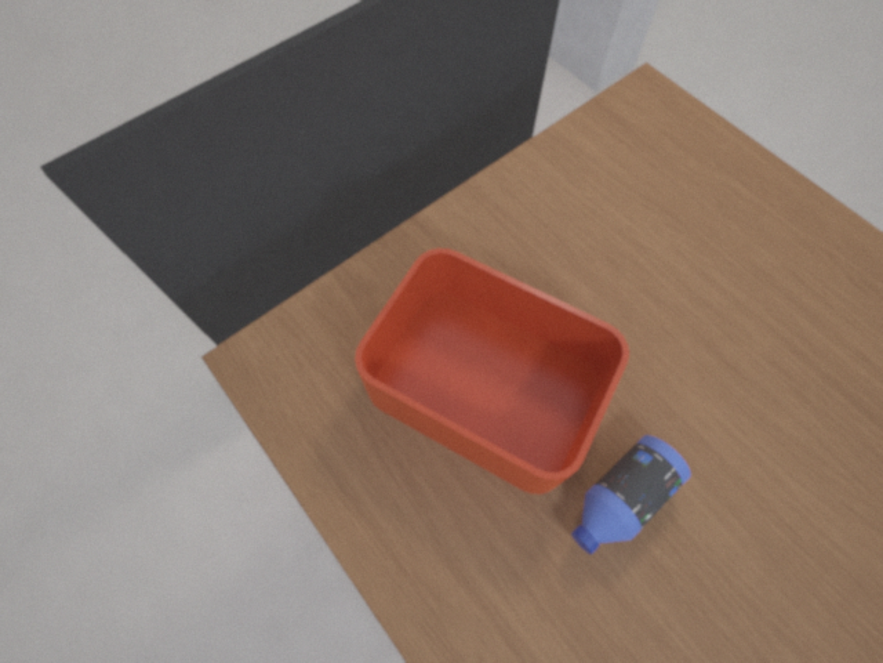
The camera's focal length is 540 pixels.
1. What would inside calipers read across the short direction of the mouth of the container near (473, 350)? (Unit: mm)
186 mm
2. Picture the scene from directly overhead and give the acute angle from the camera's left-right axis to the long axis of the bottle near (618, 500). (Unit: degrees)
41°
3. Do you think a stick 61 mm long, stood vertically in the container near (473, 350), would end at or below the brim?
yes
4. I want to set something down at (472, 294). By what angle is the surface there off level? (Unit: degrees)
90°
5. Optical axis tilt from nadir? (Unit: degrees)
24°
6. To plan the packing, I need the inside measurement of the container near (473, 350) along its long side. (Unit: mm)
266 mm
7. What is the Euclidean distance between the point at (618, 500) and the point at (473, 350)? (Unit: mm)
262 mm
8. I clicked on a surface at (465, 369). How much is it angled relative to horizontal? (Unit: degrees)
0°
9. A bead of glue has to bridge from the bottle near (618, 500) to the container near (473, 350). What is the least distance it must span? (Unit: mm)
29 mm
